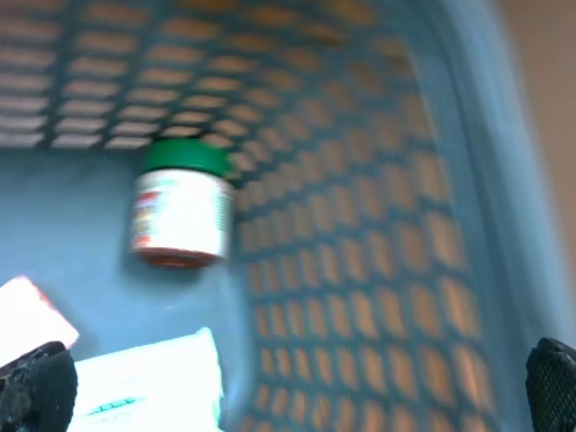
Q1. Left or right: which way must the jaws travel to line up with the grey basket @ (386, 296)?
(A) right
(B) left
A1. (A)

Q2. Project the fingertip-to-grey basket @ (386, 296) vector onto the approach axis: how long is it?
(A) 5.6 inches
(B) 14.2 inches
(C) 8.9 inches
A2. (A)

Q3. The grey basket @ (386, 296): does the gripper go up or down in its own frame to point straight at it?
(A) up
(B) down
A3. (B)

